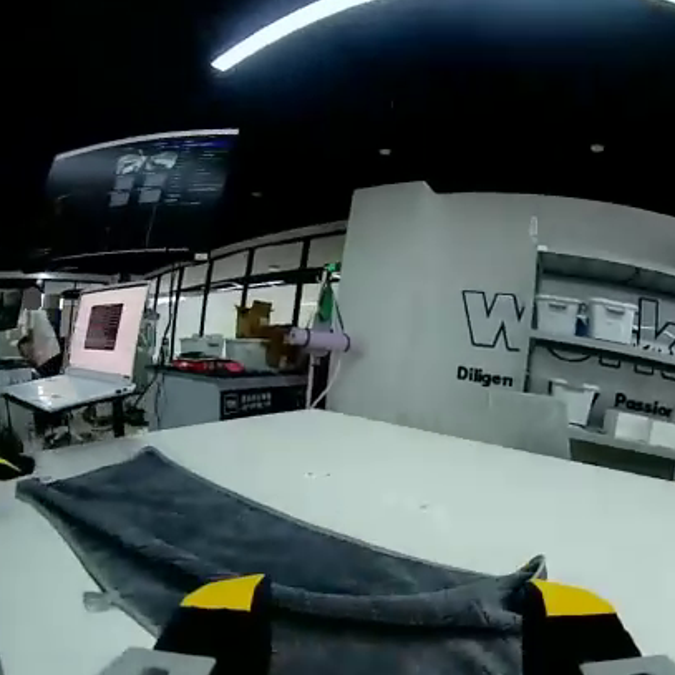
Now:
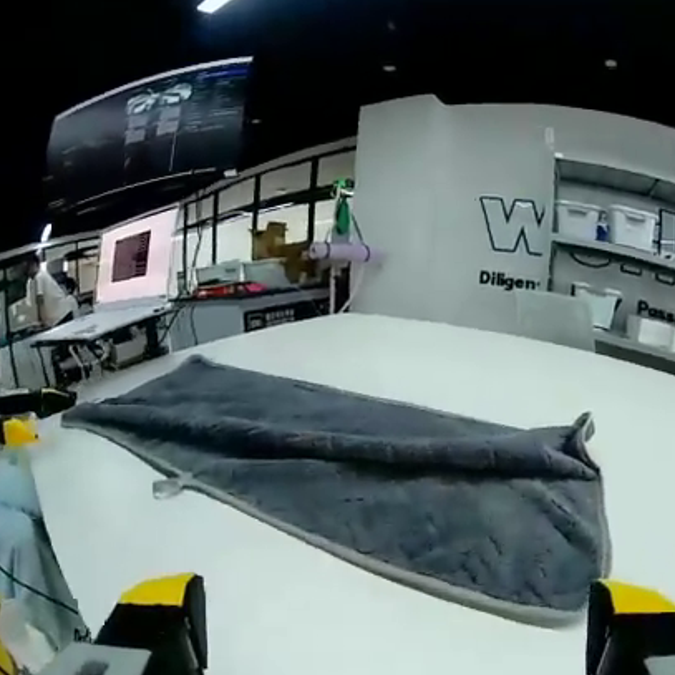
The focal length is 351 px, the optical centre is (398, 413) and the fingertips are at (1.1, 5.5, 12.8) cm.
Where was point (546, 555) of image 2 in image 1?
out of view
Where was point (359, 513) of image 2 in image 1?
[272, 668]
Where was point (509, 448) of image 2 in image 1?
[441, 610]
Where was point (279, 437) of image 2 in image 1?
[203, 573]
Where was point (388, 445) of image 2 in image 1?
[309, 600]
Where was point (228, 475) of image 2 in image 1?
[151, 604]
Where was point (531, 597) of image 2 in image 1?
out of view
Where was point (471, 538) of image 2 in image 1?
out of view
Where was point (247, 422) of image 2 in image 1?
[174, 549]
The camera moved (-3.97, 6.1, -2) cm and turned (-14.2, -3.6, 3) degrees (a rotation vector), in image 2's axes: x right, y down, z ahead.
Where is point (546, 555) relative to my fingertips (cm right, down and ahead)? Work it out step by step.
Match in image 1: out of view, so can't triangulate
Depth by eye: about 22.0 cm
Right of the camera: about 10.5 cm
Down from the camera: about 10.2 cm
From the fingertips = (right, down, depth) - fingertips = (10.5, 10.2, 22.0) - (1.1, 5.5, 12.8) = (9.4, 4.7, 9.2) cm
Would the fingertips close on that exact spot? no
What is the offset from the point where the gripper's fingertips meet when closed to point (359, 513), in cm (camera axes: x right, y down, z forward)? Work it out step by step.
Match in image 1: (272, 668)
Lens distortion: too large to triangulate
Depth by eye: about 26.2 cm
Right of the camera: about -3.1 cm
Down from the camera: about 7.7 cm
From the fingertips = (right, down, depth) - fingertips = (-3.1, 7.7, 26.2) - (1.1, 5.5, 12.8) = (-4.2, 2.2, 13.4) cm
Would the fingertips close on that exact spot? no
